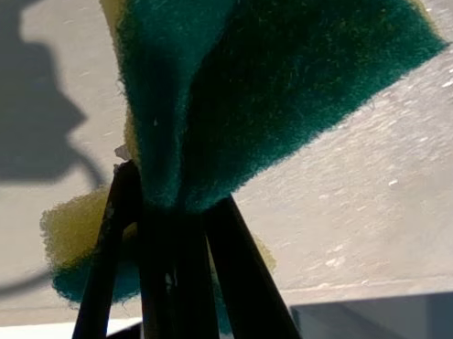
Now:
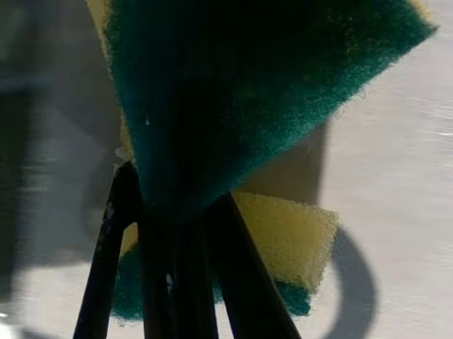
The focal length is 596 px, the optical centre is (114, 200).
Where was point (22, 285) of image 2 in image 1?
out of view
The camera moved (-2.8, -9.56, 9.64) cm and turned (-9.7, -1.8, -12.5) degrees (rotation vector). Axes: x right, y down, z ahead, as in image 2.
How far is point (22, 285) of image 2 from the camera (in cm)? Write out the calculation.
Same point in image 1: out of view, so can't triangulate
Estimated depth ≈ 23.7 cm
